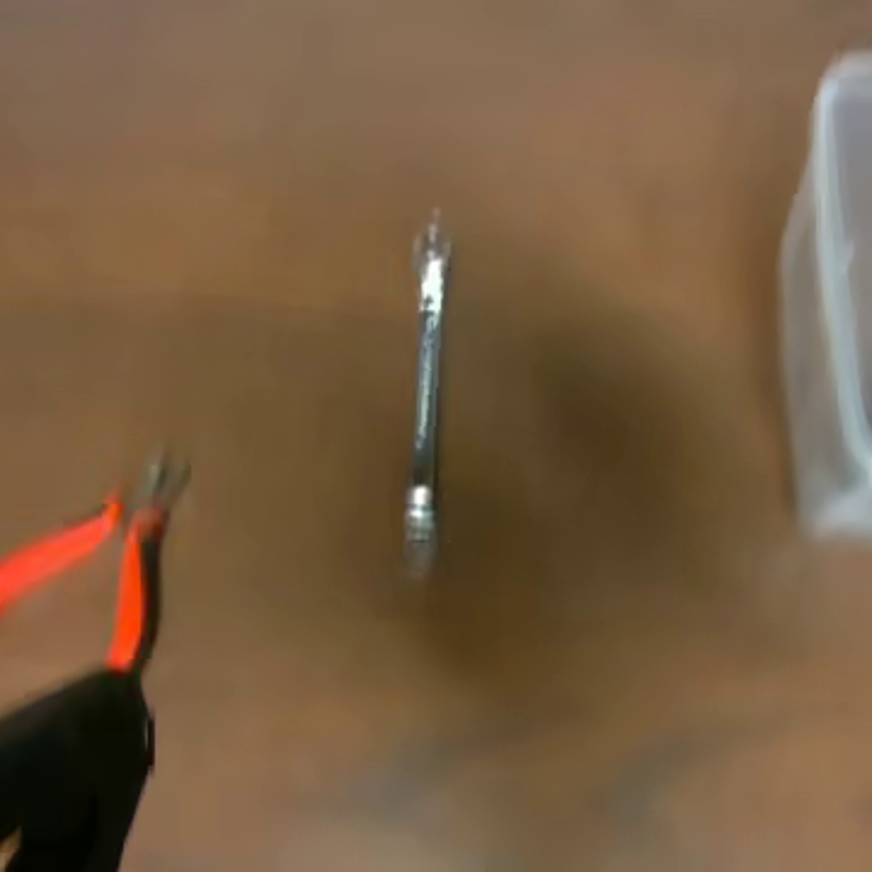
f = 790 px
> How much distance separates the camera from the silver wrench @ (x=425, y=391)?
about 36.9 cm
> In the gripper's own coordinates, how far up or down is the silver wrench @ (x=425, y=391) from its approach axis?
down by 7.0 cm
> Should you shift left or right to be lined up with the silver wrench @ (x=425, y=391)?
left
